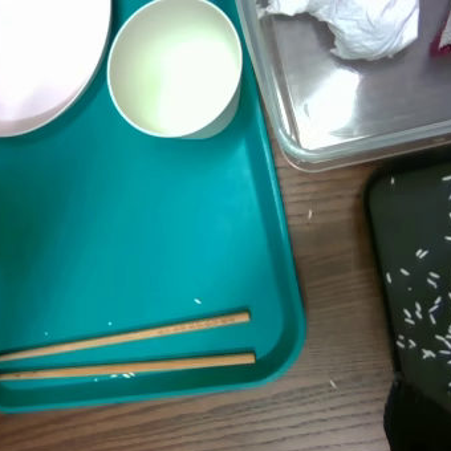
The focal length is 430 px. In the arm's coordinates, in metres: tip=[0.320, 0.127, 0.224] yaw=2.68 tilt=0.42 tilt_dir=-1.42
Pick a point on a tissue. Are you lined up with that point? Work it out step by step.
Tissue: pixel (372, 24)
Where the gripper would land: (256, 257)
Error right in the image ≈ 0.066 m
Error up in the image ≈ 0.146 m
Image right, in the arm's axes = (cos(yaw), sin(yaw)) = (cos(2.68), sin(2.68)) = (-0.895, 0.445)
Image up, in the arm's axes = (-sin(yaw), cos(yaw)) = (-0.445, -0.895)
Move = error right * image right + error up * image up = 0.066 * (-0.895, 0.445) + 0.146 * (-0.445, -0.895) = (-0.124, -0.101) m
Target = tip + move = (0.320, 0.127) + (-0.124, -0.101) = (0.196, 0.026) m
Length of the move = sqrt((-0.124)^2 + (-0.101)^2) = 0.160 m
Lined up (within 0.02 m)? 0.160 >= 0.02, so no
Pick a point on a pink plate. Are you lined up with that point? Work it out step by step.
Pink plate: pixel (5, 55)
Where the gripper would land: (256, 257)
Error right in the image ≈ -0.209 m
Error up in the image ≈ 0.161 m
Image right, in the arm's axes = (cos(yaw), sin(yaw)) = (cos(2.68), sin(2.68)) = (-0.895, 0.445)
Image up, in the arm's axes = (-sin(yaw), cos(yaw)) = (-0.445, -0.895)
Move = error right * image right + error up * image up = -0.209 * (-0.895, 0.445) + 0.161 * (-0.445, -0.895) = (0.115, -0.237) m
Target = tip + move = (0.320, 0.127) + (0.115, -0.237) = (0.435, -0.110) m
Length of the move = sqrt(0.115^2 + (-0.237)^2) = 0.263 m
Lined up (within 0.02 m)? 0.263 >= 0.02, so no
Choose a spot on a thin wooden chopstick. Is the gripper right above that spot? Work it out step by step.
Thin wooden chopstick: pixel (239, 317)
Where the gripper would land: (256, 257)
Error right in the image ≈ -0.011 m
Error up in the image ≈ -0.045 m
Image right, in the arm's axes = (cos(yaw), sin(yaw)) = (cos(2.68), sin(2.68)) = (-0.895, 0.445)
Image up, in the arm's axes = (-sin(yaw), cos(yaw)) = (-0.445, -0.895)
Move = error right * image right + error up * image up = -0.011 * (-0.895, 0.445) + (-0.045) * (-0.445, -0.895) = (0.030, 0.035) m
Target = tip + move = (0.320, 0.127) + (0.030, 0.035) = (0.350, 0.162) m
Length of the move = sqrt(0.030^2 + 0.035^2) = 0.046 m
Lined up (within 0.02 m)? 0.046 >= 0.02, so no
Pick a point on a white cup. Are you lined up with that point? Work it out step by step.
White cup: pixel (177, 57)
Where the gripper would land: (256, 257)
Error right in the image ≈ -0.040 m
Error up in the image ≈ 0.122 m
Image right, in the arm's axes = (cos(yaw), sin(yaw)) = (cos(2.68), sin(2.68)) = (-0.895, 0.445)
Image up, in the arm's axes = (-sin(yaw), cos(yaw)) = (-0.445, -0.895)
Move = error right * image right + error up * image up = -0.040 * (-0.895, 0.445) + 0.122 * (-0.445, -0.895) = (-0.018, -0.127) m
Target = tip + move = (0.320, 0.127) + (-0.018, -0.127) = (0.302, 0.000) m
Length of the move = sqrt((-0.018)^2 + (-0.127)^2) = 0.128 m
Lined up (within 0.02 m)? 0.128 >= 0.02, so no
